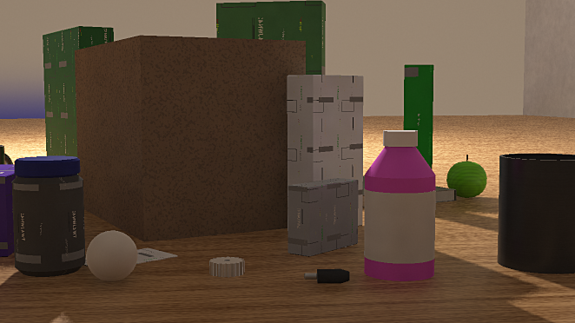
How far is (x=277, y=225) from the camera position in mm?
895

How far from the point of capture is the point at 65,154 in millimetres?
1161

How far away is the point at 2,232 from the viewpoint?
0.742 metres

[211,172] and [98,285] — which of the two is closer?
[98,285]

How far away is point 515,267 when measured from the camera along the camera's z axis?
0.685 m

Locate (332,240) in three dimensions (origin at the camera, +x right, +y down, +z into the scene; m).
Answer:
(0.045, 0.080, 0.769)

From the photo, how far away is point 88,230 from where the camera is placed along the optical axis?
0.890m

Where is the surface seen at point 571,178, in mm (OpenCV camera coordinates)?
(246, 15, 663)

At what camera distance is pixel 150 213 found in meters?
0.820

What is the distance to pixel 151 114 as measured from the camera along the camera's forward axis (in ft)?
2.666

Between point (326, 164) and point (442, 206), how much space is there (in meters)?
0.282

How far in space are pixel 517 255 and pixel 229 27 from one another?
2.824 feet

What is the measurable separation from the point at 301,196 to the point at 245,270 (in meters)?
0.100

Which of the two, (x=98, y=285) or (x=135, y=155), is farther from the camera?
(x=135, y=155)

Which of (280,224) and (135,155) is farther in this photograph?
(280,224)

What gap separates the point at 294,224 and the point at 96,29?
0.509 m

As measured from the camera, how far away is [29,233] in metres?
0.654
